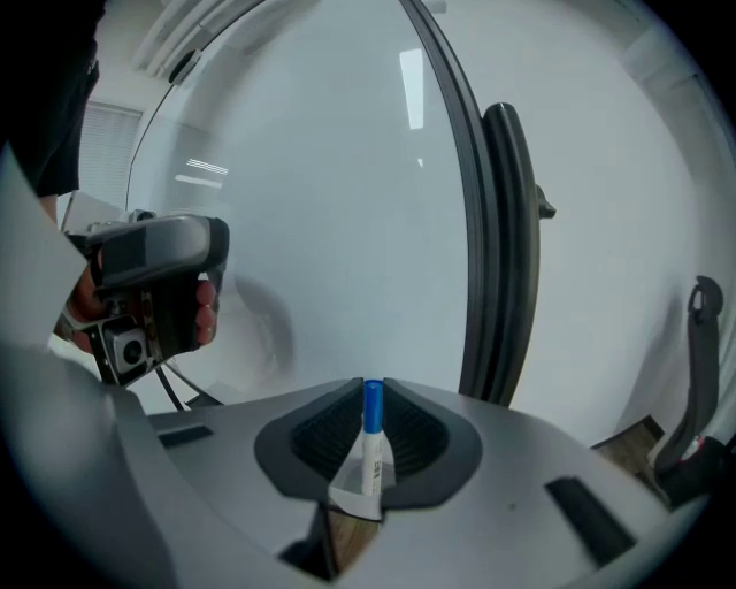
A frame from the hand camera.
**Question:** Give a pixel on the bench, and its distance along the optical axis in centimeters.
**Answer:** Bench not visible.

**Question:** How much further from the lens than pixel column 337, row 389 is pixel column 361, row 155? (Unit: centimeters) Just the number.
**Answer:** 2.5

**Question:** How distant is pixel column 438, row 186 from pixel column 276, row 405? (Unit: centimeters) Just the number.
**Answer:** 16.1

**Question:** Please report the distance between the lens and the blue cap. (Unit: centimeters) Just the number.
**Answer:** 9.6

